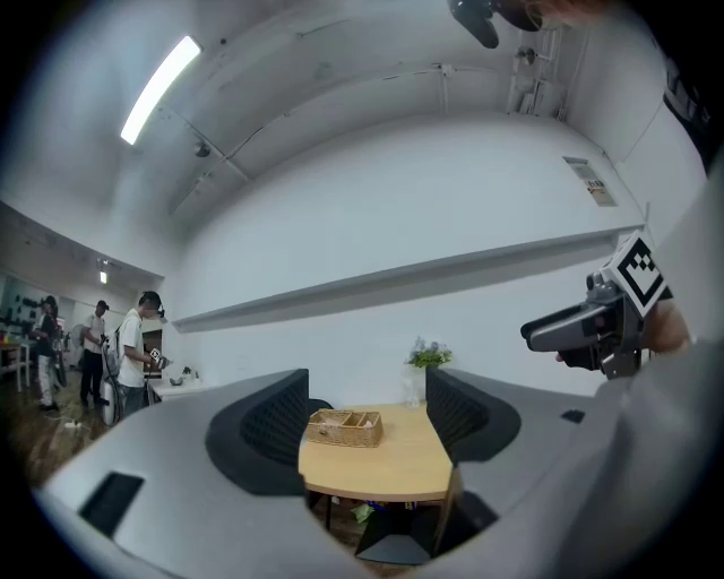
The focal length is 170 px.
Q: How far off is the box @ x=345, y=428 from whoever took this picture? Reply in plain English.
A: It's about 51.2 centimeters away.
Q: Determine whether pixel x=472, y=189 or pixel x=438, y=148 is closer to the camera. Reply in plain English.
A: Should be pixel x=472, y=189.
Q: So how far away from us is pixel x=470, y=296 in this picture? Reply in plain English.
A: Around 88.6 centimeters.
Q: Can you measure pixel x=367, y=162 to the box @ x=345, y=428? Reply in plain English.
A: Roughly 166.8 centimeters in a straight line.
